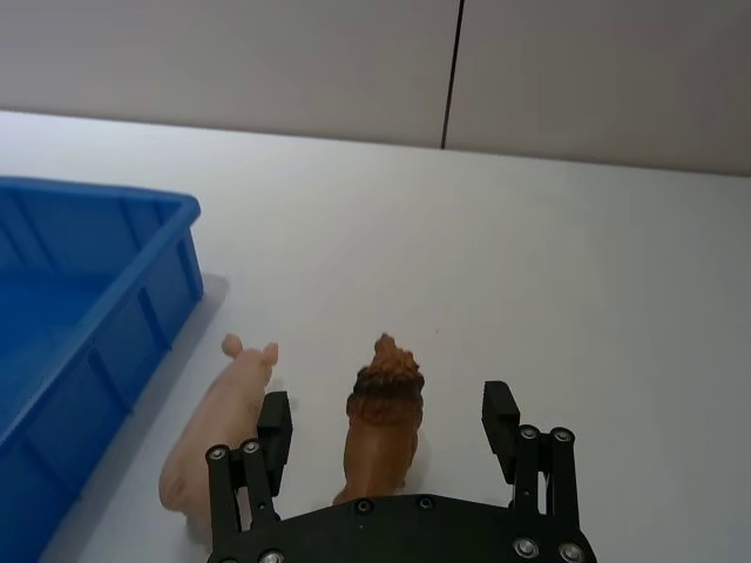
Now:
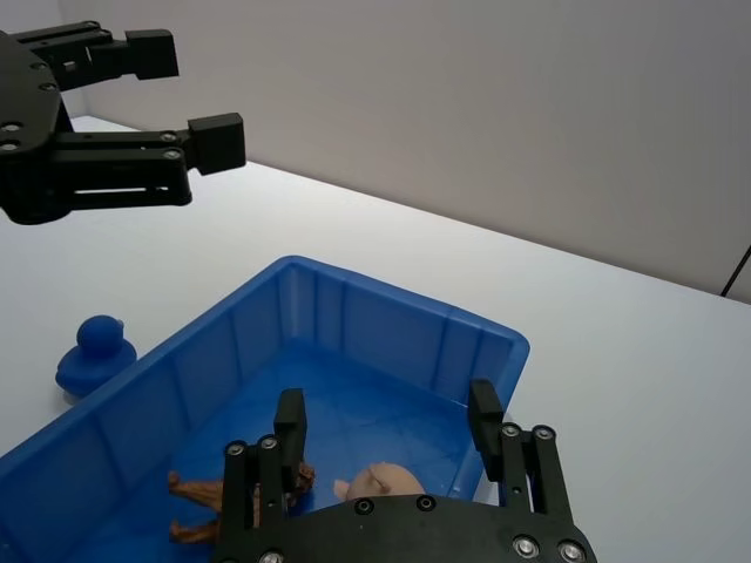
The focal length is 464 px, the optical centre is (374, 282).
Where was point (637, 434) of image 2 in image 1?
[343, 267]
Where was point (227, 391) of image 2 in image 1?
out of view
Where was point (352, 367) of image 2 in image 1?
[67, 278]
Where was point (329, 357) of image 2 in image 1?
[41, 274]
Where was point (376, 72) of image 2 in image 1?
out of view
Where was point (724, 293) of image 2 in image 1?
[443, 146]
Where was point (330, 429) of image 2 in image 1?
[36, 336]
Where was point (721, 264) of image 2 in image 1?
[431, 119]
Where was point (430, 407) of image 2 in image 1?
hidden
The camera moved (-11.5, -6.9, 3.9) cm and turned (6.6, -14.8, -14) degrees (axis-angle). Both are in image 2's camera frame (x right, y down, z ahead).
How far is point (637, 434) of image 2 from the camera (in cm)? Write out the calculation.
In image 1: (343, 267)
Lens distortion: small
Without the rotation = (343, 267) rotated by (-6.6, 14.8, 14) degrees = (461, 328)
Disparity in x = 461 - 637 = -176 px
Pixels from centre = 461 - 374 = 87 px
Depth = (focal length * move right - pixels from centre * move ahead) / disparity = (464 * (-11.5) - 87 * 3.9) / (-176) = (-5336 - 339.3) / (-176) = -5675.3 / (-176) = 32.2 cm
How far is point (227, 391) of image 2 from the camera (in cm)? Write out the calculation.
In image 1: out of view, so can't triangulate
Depth ~ 30.8 cm
